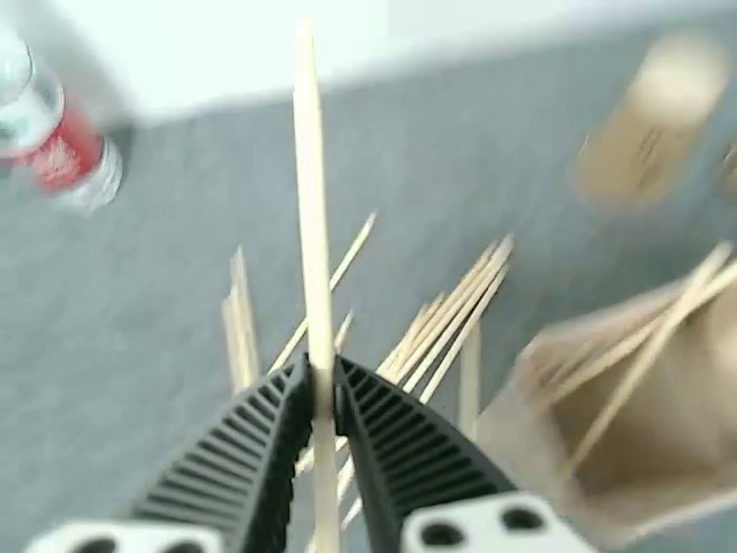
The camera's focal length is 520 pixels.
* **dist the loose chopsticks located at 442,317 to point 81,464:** 30 cm
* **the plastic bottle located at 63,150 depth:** 43 cm
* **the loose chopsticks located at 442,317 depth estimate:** 41 cm
